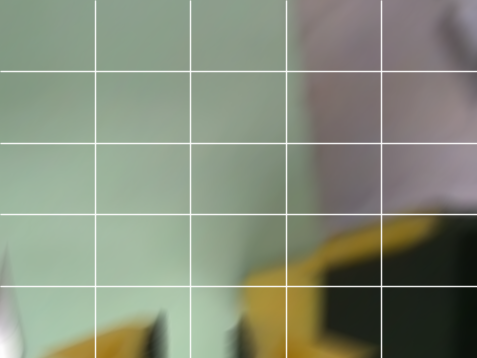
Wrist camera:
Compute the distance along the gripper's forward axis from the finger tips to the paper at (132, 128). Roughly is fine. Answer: ~8 cm
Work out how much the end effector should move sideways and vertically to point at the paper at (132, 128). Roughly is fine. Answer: 2 cm left; 0 cm up
